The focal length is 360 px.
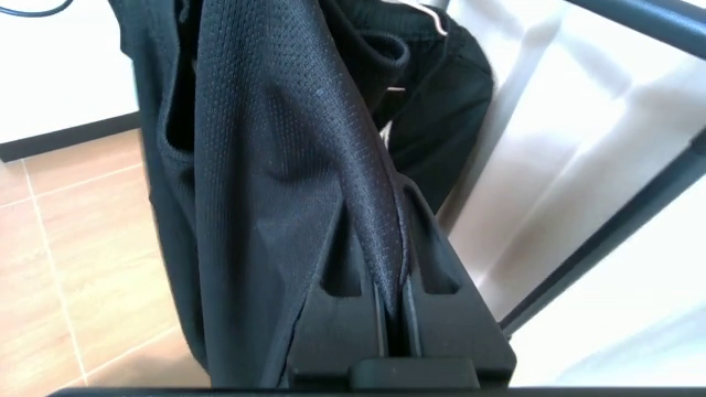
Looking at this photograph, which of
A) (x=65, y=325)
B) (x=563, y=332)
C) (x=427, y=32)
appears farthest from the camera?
(x=65, y=325)

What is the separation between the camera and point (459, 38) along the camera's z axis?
43.1 centimetres

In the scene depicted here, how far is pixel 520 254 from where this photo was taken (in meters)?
0.628

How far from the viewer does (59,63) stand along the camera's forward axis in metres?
1.273

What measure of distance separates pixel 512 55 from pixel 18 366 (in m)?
1.378

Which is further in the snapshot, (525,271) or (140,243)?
(140,243)

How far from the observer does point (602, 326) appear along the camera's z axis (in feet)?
1.831

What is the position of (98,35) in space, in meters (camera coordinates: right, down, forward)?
(-0.947, -0.618, 1.311)

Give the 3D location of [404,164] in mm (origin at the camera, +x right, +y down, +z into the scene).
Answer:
(85, -56, 567)

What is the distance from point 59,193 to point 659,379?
1.765 m

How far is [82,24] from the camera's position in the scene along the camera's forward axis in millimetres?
1252

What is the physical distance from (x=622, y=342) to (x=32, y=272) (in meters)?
1.548

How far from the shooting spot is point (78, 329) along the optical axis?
1.035 metres

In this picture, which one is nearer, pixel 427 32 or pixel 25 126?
pixel 427 32

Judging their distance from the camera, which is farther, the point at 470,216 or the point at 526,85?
the point at 470,216

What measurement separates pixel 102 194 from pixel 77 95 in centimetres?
41.1

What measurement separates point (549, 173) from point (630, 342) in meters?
0.289

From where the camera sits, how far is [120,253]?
120.7cm

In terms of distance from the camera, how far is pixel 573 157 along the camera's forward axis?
500 mm

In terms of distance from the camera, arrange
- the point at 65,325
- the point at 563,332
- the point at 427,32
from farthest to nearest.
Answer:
the point at 65,325 → the point at 563,332 → the point at 427,32

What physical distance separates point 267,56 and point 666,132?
469 mm

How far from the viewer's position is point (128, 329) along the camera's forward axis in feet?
3.474

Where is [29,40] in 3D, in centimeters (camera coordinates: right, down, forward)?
(-108.8, -54.2, 118.0)
